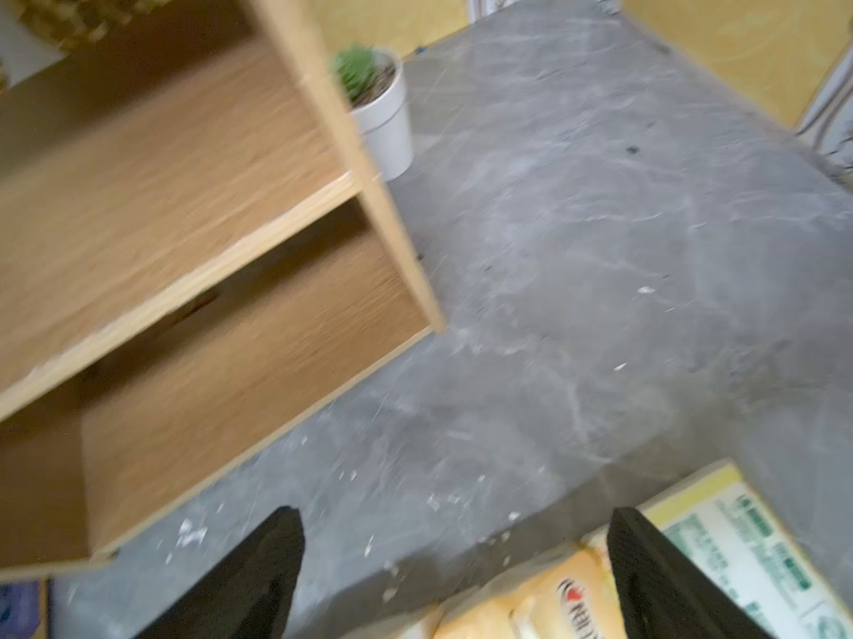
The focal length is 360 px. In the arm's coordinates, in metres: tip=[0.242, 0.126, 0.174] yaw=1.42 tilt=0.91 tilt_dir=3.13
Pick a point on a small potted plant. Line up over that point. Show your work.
Small potted plant: at (377, 105)
Going straight down, the gripper lands at: (496, 511)
Error right in the picture ≈ -0.087 m
Error up in the picture ≈ 0.306 m
Picture right, in the arm's axes = (cos(yaw), sin(yaw)) = (cos(1.42), sin(1.42)) = (0.150, 0.989)
Picture up, in the arm's axes = (-sin(yaw), cos(yaw)) = (-0.989, 0.150)
Move = error right · picture right + error up · picture up = -0.087 · (0.150, 0.989) + 0.306 · (-0.989, 0.150) = (-0.316, -0.040) m
Target = tip + move = (0.242, 0.126) + (-0.316, -0.040) = (-0.074, 0.086) m
Length of the move = √((-0.316)² + (-0.040)²) = 0.319 m
Lined up to begin with (within 0.02 m)? 0.319 ≥ 0.02, so no
